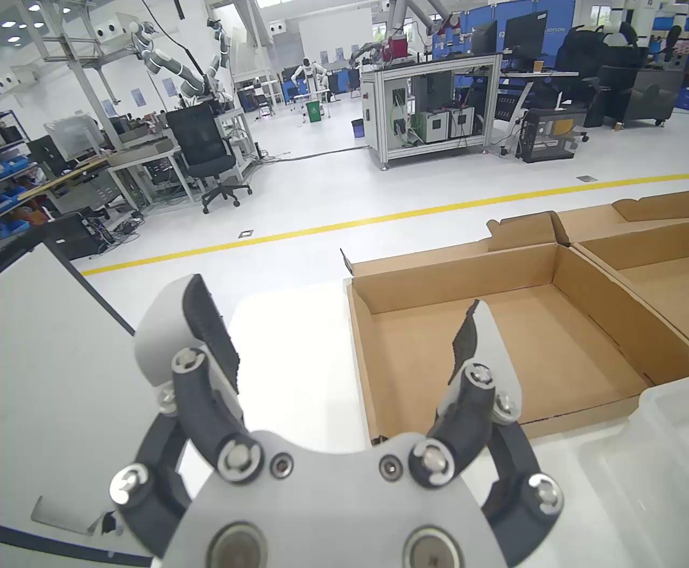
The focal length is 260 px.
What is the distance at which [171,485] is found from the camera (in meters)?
0.07

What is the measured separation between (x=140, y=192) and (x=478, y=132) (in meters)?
4.39

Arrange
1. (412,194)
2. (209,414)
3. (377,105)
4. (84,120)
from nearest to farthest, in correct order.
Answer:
(209,414), (412,194), (377,105), (84,120)

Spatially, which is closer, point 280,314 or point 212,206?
point 280,314

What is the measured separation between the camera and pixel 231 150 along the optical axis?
291.2cm

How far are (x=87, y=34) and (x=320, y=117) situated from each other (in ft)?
12.81

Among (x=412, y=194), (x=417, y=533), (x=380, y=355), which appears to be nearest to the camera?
(x=417, y=533)

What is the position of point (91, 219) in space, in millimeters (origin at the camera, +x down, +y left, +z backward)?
(-723, 2601, -2586)

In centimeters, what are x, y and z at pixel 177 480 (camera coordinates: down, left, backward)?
(5.5, 4.6, -7.0)

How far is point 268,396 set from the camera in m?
0.33

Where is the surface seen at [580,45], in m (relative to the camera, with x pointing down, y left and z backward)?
(-2.378, -2.402, -2.153)

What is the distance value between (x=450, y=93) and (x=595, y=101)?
160.1cm

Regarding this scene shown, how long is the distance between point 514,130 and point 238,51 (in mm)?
5403

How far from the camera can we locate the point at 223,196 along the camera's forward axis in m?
2.99

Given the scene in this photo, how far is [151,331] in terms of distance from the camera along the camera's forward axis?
8.2cm

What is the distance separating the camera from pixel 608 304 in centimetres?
29.5

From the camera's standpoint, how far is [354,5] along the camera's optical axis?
4499 millimetres

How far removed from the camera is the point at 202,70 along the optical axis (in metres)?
3.02

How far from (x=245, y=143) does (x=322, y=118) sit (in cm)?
257.0

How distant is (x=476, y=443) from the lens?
66 millimetres

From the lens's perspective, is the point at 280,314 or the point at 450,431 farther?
the point at 280,314

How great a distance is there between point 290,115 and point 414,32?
132.86 inches

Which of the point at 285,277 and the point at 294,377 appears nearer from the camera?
the point at 294,377
